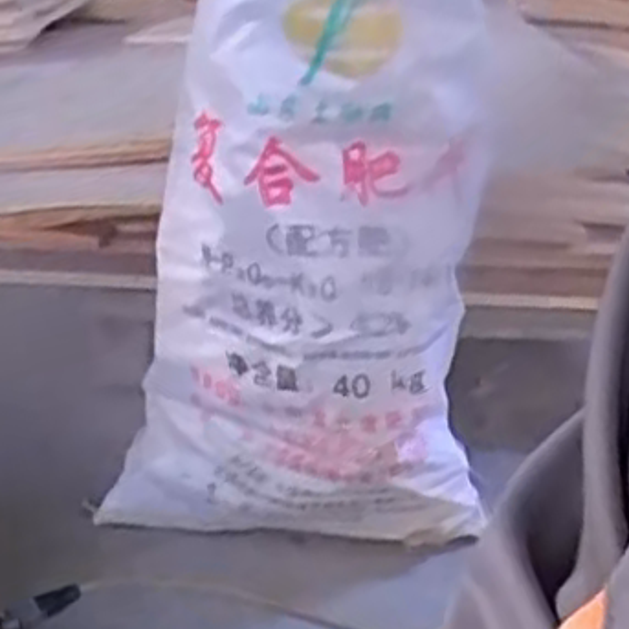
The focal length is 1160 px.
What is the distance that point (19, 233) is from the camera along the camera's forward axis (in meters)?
1.54

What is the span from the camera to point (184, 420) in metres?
1.41

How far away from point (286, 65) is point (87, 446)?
0.73 metres

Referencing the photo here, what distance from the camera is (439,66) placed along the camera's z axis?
48.00 inches

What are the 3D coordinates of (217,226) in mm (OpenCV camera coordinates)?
(-107, -96, 1277)

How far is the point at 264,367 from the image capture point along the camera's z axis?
129.4 centimetres

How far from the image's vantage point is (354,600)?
4.231ft

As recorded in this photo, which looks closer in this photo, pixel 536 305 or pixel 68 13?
pixel 536 305

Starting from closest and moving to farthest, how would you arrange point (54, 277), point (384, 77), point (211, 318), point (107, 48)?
point (384, 77) < point (211, 318) < point (54, 277) < point (107, 48)

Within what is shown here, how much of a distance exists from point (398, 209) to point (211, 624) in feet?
1.59

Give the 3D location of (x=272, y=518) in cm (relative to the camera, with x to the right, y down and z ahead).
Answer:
(-5.0, 23.9, 135.2)

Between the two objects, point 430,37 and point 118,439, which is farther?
point 118,439

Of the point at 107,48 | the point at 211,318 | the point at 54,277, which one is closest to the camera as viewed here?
the point at 211,318

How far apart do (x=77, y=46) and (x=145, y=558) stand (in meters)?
1.28

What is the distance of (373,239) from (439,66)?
191mm

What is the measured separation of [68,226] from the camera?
1.54 metres

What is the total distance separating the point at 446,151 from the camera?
1275 millimetres

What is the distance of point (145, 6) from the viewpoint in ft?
8.71

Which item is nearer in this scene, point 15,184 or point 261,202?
point 261,202

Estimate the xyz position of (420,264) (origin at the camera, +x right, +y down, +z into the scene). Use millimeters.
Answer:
(120, -56, 1312)

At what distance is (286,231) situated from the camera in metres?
1.23

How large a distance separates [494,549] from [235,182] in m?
0.91

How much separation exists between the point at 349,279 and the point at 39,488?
26.61 inches
